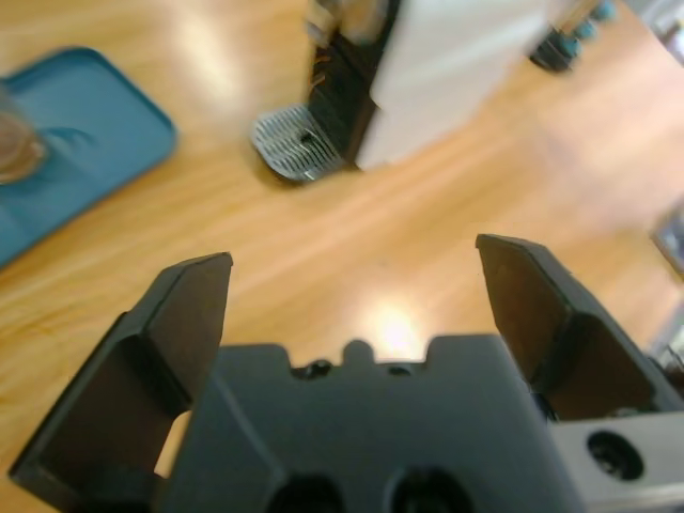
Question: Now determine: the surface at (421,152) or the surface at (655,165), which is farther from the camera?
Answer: The surface at (655,165)

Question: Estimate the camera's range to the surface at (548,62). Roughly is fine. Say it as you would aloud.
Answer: Five hundred twelve millimetres

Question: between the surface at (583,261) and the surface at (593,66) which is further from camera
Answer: The surface at (593,66)

